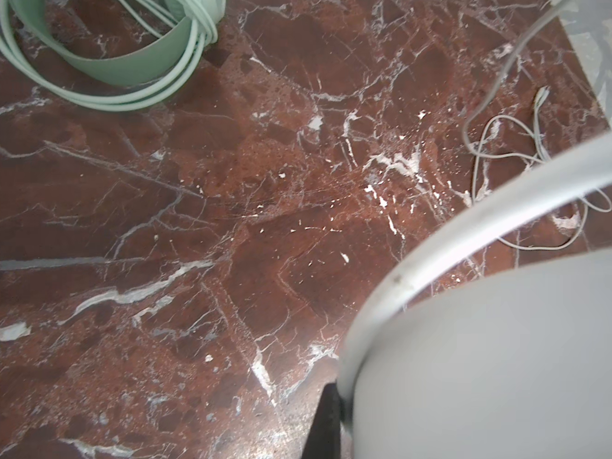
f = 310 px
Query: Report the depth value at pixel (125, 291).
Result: 31.2 centimetres
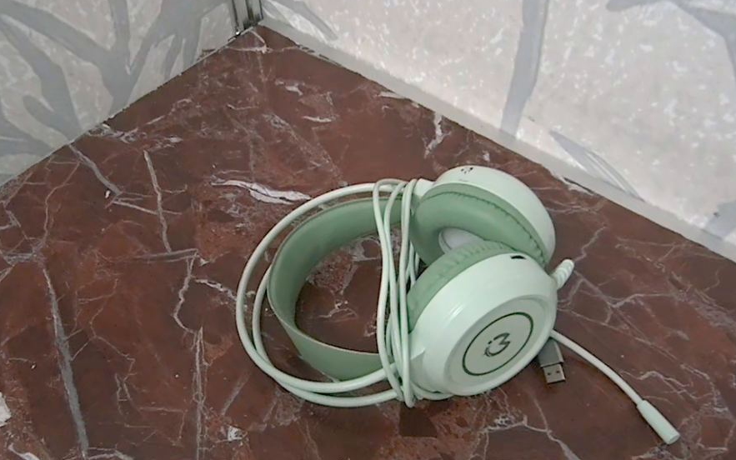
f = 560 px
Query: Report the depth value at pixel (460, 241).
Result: 40.8 centimetres
